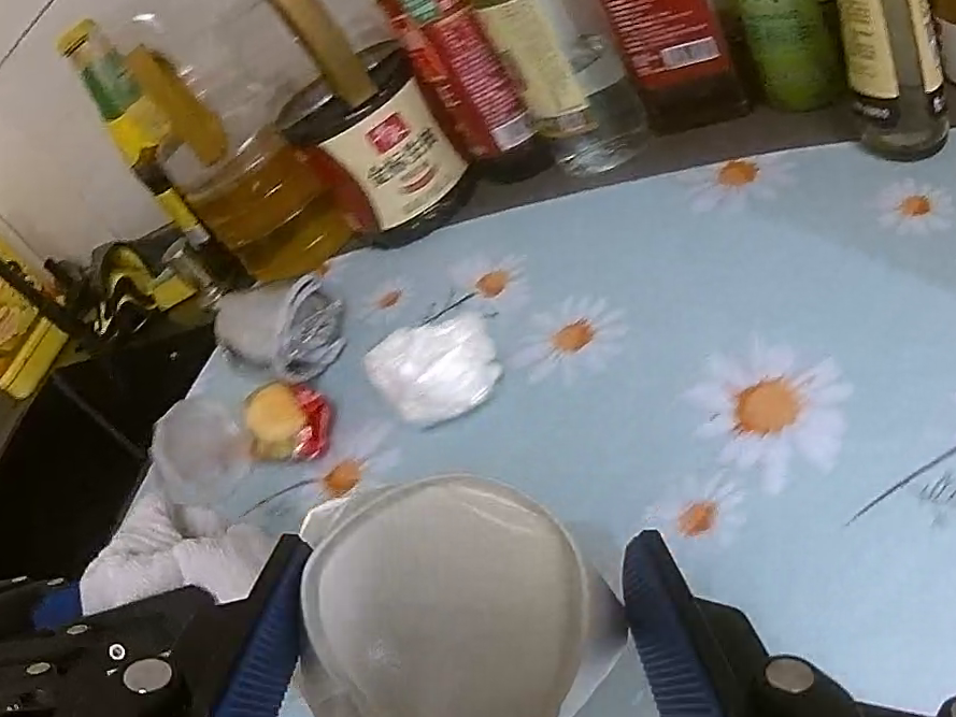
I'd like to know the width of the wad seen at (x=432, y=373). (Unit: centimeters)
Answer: around 5.7 centimeters
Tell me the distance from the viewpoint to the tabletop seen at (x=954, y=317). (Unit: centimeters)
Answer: around 21.0 centimeters
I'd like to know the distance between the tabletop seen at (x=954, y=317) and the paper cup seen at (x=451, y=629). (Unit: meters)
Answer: around 0.235 meters
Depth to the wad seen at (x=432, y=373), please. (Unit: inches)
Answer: around 11.3 inches
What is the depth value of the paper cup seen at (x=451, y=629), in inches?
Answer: around 4.0 inches
